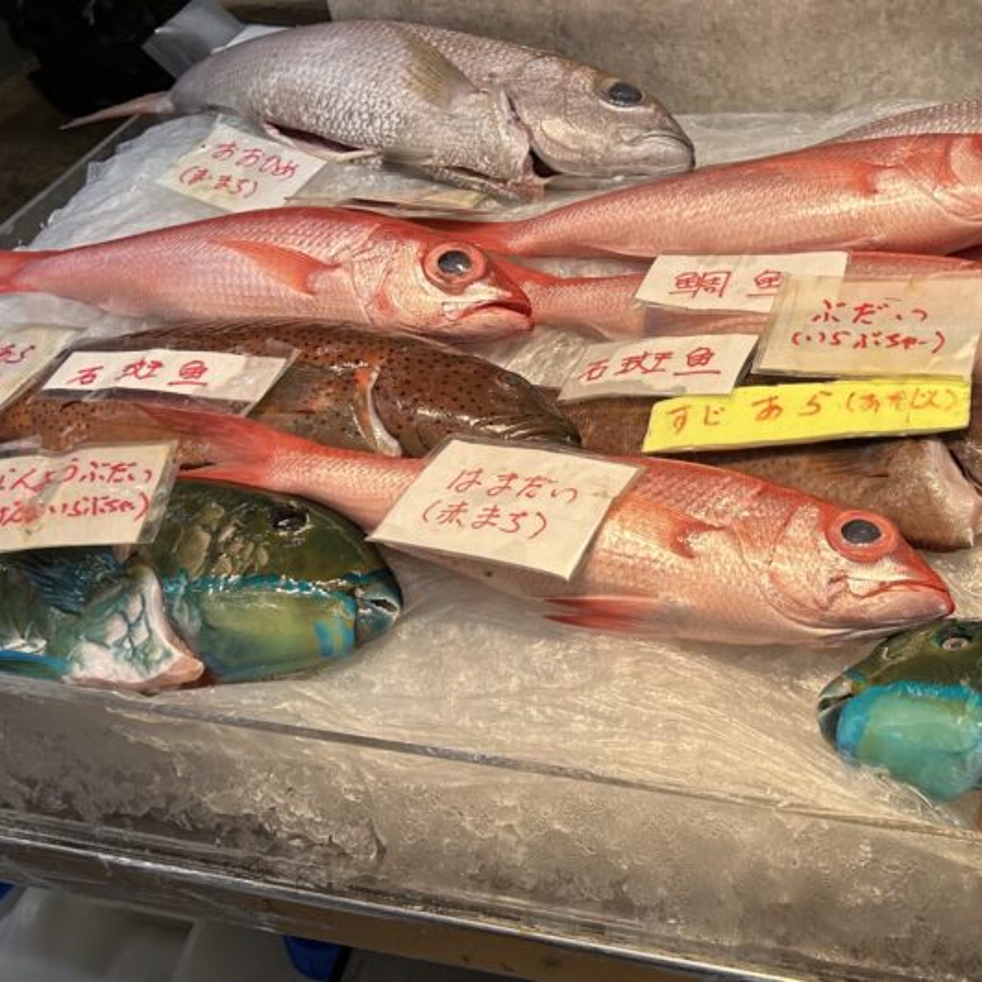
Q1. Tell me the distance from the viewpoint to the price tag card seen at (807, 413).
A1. around 97.8cm

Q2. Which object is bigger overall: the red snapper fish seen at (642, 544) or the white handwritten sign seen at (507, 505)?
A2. the red snapper fish

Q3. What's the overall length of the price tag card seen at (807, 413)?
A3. around 19.1cm

